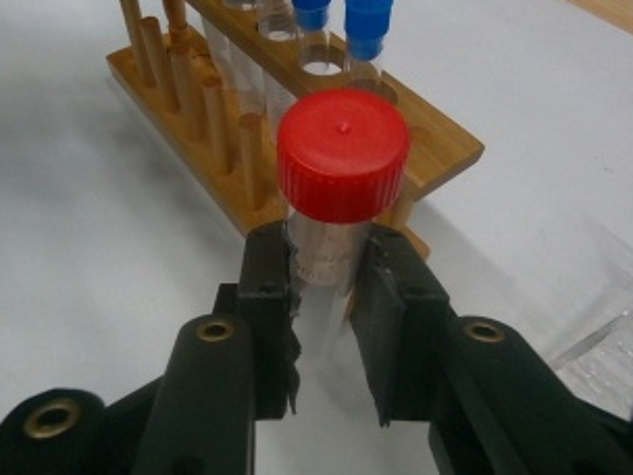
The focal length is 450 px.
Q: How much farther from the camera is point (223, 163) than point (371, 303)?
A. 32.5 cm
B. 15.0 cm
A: B
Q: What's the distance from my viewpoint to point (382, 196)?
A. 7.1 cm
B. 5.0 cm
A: A
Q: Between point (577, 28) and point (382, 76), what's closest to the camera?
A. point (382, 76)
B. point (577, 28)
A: A
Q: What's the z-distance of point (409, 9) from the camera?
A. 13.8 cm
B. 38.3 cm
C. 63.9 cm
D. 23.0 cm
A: B
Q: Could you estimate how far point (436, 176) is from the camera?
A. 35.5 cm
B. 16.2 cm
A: B
